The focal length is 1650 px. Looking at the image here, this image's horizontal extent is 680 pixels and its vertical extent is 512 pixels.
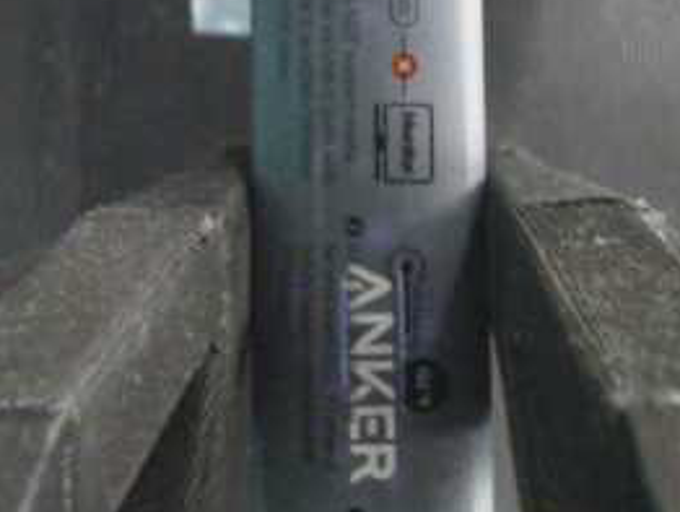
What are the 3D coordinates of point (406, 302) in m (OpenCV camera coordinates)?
(0.006, 0.004, 0.156)

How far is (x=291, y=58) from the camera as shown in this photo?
156mm

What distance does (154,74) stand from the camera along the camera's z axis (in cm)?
21.6

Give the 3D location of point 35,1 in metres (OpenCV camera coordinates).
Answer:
(-0.040, -0.033, 0.216)

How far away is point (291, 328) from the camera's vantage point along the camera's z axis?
157mm

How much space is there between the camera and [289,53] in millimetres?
156

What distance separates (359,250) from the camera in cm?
15.6

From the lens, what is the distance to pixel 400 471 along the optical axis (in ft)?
0.516

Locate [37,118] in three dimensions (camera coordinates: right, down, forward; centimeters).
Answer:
(-3.9, -1.8, 21.5)

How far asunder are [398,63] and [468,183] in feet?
0.043

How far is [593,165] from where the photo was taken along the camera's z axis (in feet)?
0.731

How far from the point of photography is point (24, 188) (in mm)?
214

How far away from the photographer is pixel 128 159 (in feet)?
0.706
